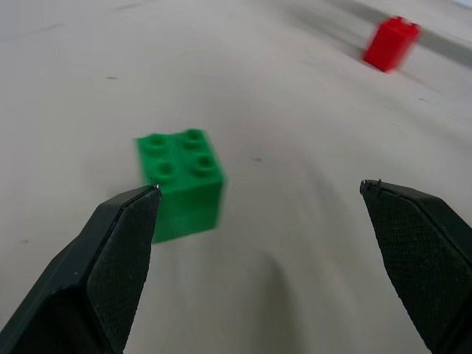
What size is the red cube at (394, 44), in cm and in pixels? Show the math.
Physical span: about 3.5 cm
Endpoints: (375, 34), (406, 51)
Span in pixels = sqrt((406 - 375)^2 + (51 - 34)^2) = 35 px
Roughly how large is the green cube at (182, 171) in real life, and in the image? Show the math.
Physical span: about 4.7 cm
Endpoints: (176, 134), (192, 233)
Span in pixels = sqrt((192 - 176)^2 + (233 - 134)^2) = 100 px
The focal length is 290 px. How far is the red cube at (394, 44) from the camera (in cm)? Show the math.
Distance from the camera = focal length * physical span / span in pixels = 290 * 3.5 / 35 = 29.0 cm
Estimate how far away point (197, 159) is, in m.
0.123
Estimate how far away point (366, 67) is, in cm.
29.0
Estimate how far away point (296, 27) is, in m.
0.325
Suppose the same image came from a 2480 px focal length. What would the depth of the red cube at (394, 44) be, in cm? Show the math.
Distance from the camera = focal length * physical span / span in pixels = 2480 * 3.5 / 35 = 248.0 cm
